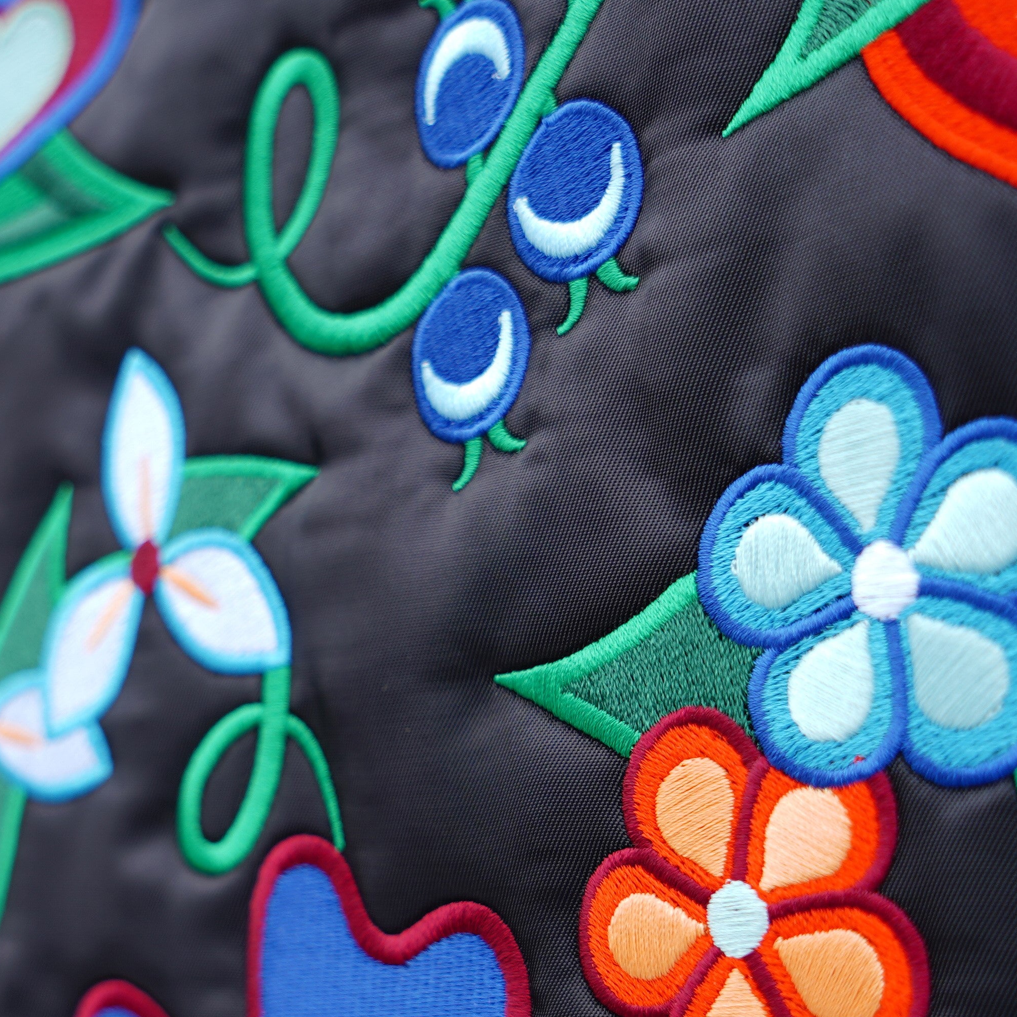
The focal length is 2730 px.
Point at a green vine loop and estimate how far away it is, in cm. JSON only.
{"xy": [258, 781], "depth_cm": 49.9}
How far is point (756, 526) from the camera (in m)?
0.424
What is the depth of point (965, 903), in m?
0.404
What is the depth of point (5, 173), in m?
0.561
